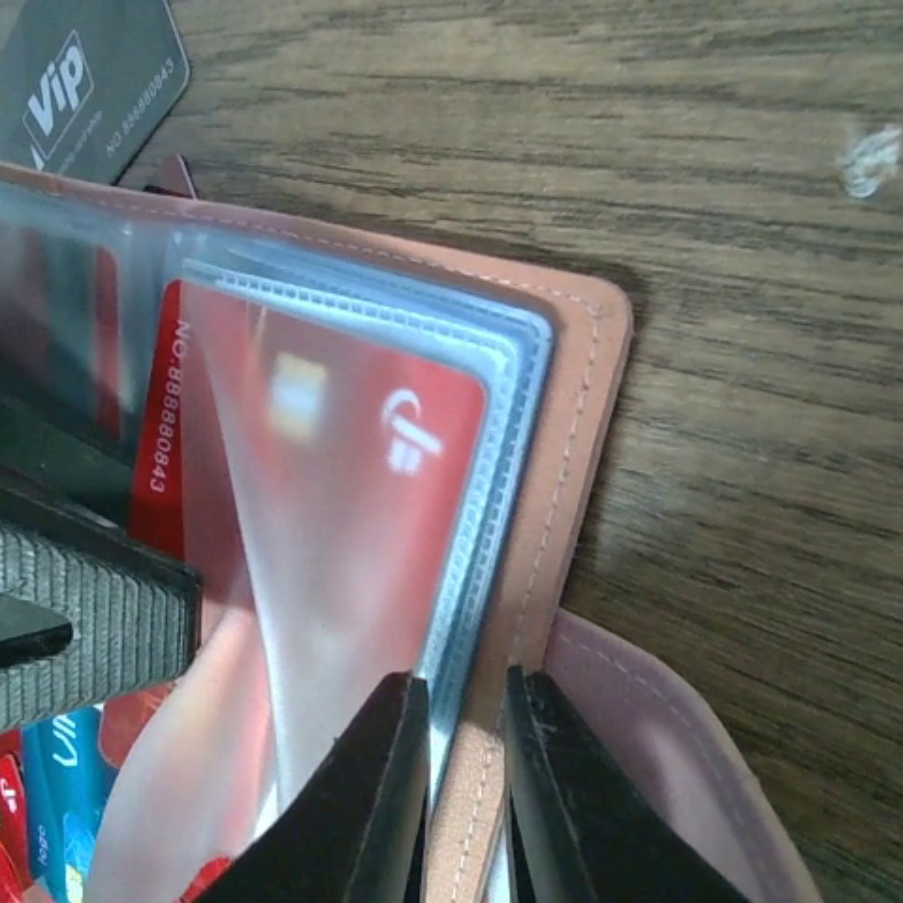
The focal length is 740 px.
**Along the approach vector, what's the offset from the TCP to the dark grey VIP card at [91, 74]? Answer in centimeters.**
9.6 centimeters

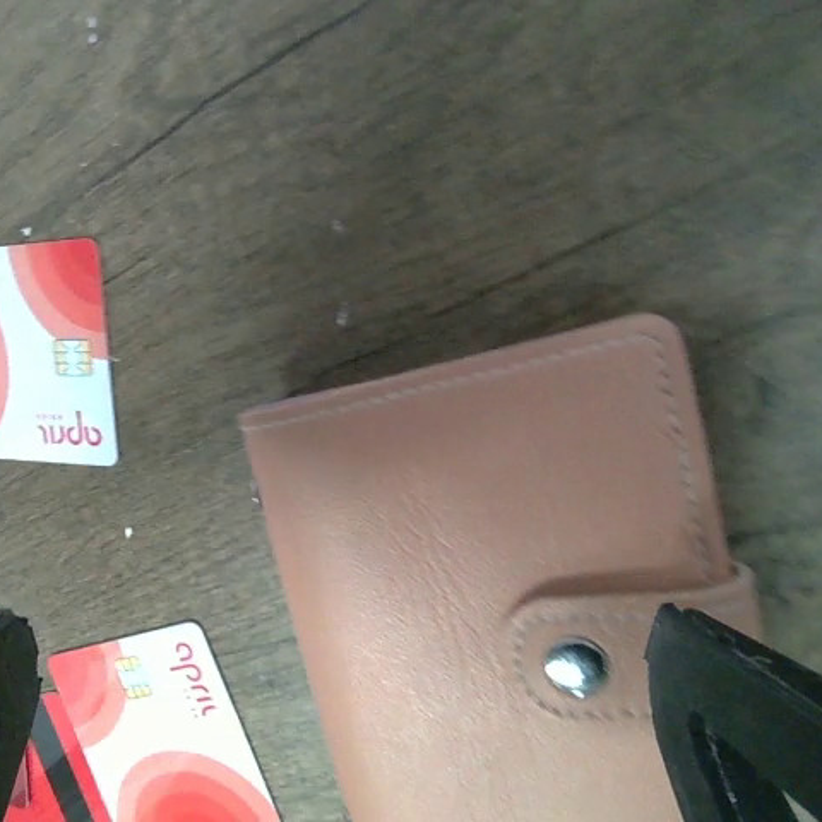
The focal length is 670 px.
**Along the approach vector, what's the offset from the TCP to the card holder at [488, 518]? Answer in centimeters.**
2.5 centimeters

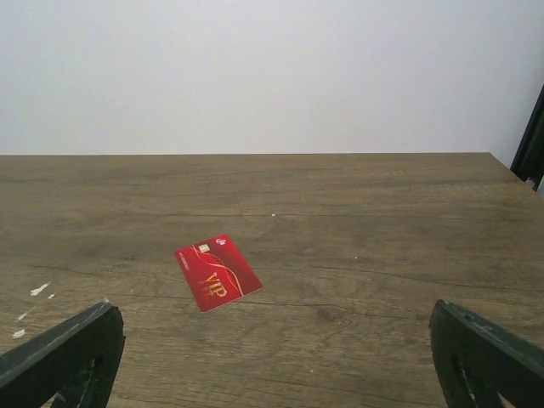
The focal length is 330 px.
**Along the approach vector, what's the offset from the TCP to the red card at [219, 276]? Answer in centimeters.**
16.2 centimeters

